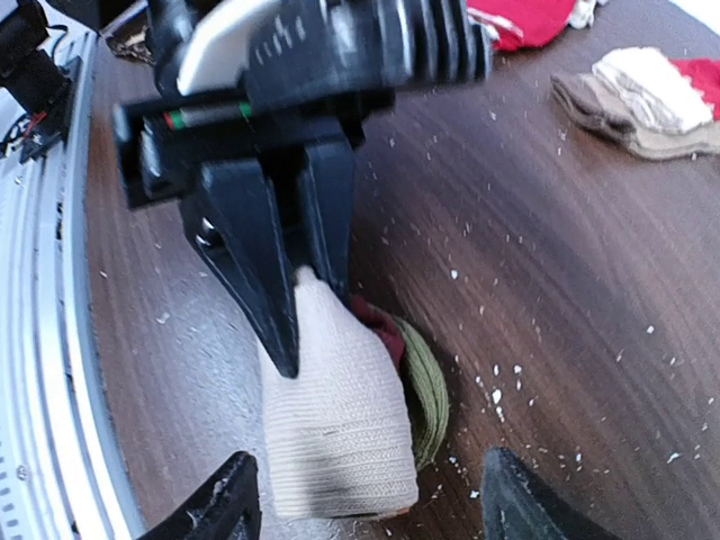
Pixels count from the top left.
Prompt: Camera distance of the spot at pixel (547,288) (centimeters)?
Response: 17.2 centimeters.

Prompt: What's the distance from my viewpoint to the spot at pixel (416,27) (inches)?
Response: 2.1 inches.

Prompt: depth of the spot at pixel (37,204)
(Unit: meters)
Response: 0.250 meters.

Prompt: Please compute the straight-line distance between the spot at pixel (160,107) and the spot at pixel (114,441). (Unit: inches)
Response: 6.7 inches.

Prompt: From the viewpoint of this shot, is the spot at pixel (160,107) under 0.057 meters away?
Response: No.

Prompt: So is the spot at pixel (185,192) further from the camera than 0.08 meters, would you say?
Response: Yes.

